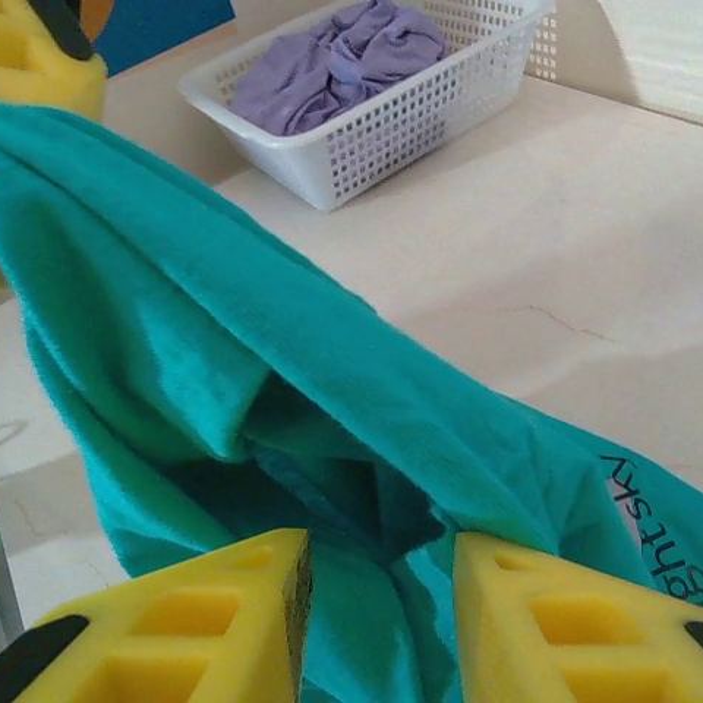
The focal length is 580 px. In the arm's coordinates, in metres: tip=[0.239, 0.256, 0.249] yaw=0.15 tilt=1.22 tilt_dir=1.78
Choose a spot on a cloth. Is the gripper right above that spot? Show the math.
Cloth: pixel (239, 402)
Where the gripper would land: below the picture
Error right in the picture ≈ -0.016 m
Error up in the picture ≈ 0.013 m
Picture right, in the arm's axes = (cos(yaw), sin(yaw)) = (cos(0.15), sin(0.15)) = (0.989, 0.149)
Picture up, in the arm's axes = (-sin(yaw), cos(yaw)) = (-0.149, 0.989)
Move = error right * picture right + error up * picture up = -0.016 * (0.989, 0.149) + 0.013 * (-0.149, 0.989) = (-0.018, 0.010) m
Goal = tip + move = (0.239, 0.256) + (-0.018, 0.010) = (0.221, 0.266) m
Length of the move = sqrt((-0.018)^2 + 0.010^2) = 0.021 m
Lined up (within 0.02 m)? 0.021 >= 0.02, so no
